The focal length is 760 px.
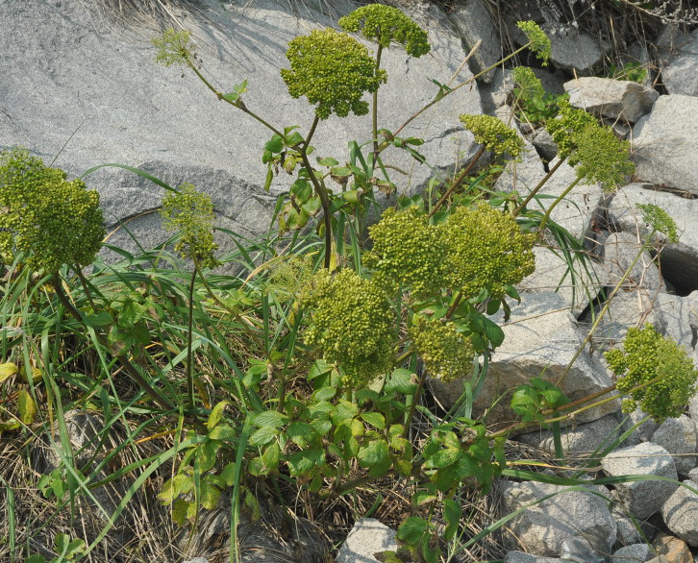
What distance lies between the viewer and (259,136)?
176 inches

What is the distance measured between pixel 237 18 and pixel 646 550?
4.04 meters

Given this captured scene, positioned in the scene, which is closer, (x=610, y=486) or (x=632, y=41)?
(x=610, y=486)

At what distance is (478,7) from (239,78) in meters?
2.11

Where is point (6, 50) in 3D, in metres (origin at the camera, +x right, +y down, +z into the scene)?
(-1.93, -1.30, 4.25)

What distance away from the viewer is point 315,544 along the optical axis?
9.63 feet

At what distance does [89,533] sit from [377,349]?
1468 millimetres

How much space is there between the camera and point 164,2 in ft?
16.3

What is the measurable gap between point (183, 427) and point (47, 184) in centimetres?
118

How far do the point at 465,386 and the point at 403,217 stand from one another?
34.3 inches

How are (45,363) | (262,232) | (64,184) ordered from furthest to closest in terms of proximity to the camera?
(262,232) > (45,363) > (64,184)

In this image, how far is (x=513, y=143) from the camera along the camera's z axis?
10.4 ft

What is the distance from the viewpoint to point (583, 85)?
5548 mm

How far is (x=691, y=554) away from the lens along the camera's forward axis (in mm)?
3416

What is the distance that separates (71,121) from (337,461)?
2.44 metres

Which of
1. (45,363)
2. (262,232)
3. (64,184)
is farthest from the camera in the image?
(262,232)

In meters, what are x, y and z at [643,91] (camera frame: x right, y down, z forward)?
(2.15, -1.39, 5.51)

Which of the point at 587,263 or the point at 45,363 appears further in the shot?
the point at 587,263

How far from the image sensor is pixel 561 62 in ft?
19.1

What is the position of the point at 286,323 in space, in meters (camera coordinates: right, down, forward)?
(-0.27, 0.18, 3.23)

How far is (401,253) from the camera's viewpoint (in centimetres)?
217

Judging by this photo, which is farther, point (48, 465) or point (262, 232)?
point (262, 232)

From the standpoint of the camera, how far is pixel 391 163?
4545mm
